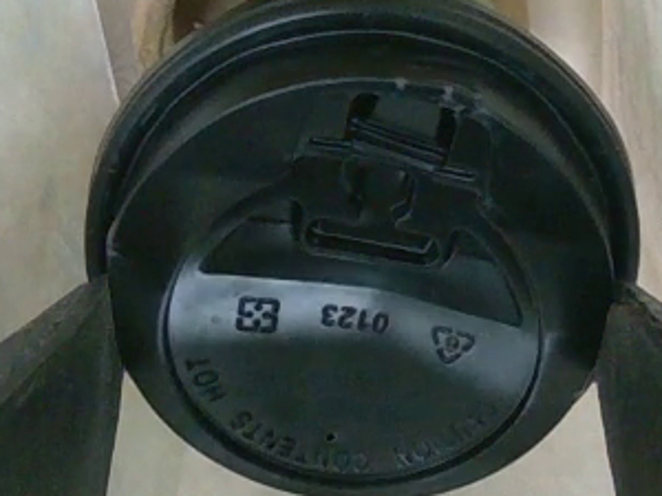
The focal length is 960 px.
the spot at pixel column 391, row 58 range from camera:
13 centimetres
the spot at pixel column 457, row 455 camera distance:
16 centimetres
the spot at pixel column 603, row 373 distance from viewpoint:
14 centimetres
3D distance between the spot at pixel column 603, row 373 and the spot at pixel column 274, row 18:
7 centimetres
